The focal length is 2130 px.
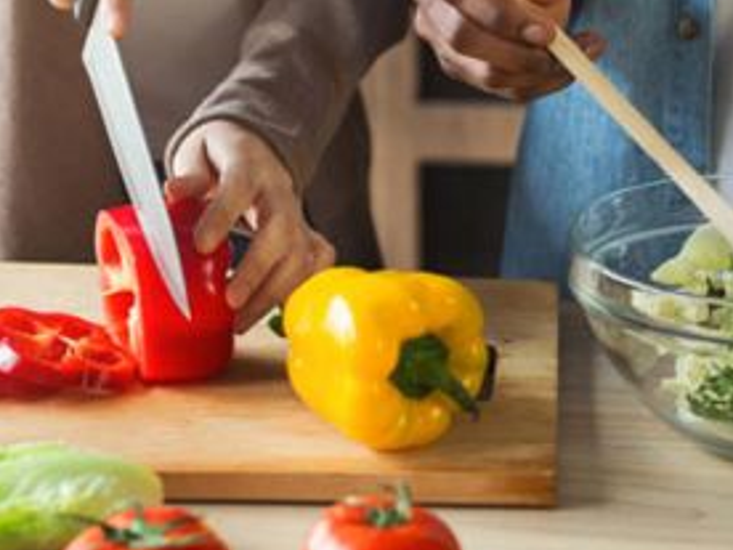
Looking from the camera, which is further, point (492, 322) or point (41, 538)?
point (492, 322)

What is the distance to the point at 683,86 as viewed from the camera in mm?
2009

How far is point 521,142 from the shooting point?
7.31 feet

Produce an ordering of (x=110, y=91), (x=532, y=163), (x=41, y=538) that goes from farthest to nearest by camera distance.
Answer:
(x=532, y=163) → (x=110, y=91) → (x=41, y=538)

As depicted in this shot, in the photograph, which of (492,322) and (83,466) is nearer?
(83,466)

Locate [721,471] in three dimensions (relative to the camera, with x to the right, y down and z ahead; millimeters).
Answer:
(266, 148, 1594)

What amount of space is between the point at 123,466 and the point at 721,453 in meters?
0.46

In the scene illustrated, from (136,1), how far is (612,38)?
0.52 m

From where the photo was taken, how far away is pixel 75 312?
1929 millimetres

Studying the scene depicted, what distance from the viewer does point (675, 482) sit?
1.58 m

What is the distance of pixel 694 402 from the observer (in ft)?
5.21

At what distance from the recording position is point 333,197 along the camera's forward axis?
2.35 meters

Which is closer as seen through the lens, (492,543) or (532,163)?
(492,543)

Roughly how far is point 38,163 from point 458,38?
63 cm

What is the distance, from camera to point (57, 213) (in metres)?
2.26

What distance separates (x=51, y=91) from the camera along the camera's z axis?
7.25 ft

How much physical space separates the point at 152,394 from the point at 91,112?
591mm

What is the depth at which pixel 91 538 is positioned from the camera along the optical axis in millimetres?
1300

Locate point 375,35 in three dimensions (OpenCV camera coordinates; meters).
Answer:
(0.01, -0.24, 2.17)

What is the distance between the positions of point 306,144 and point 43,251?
0.41 meters

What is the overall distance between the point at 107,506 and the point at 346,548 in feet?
0.63

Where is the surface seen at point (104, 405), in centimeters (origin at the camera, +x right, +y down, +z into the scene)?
(-21, 10, 171)

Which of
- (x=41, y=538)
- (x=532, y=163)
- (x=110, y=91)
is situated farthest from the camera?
(x=532, y=163)
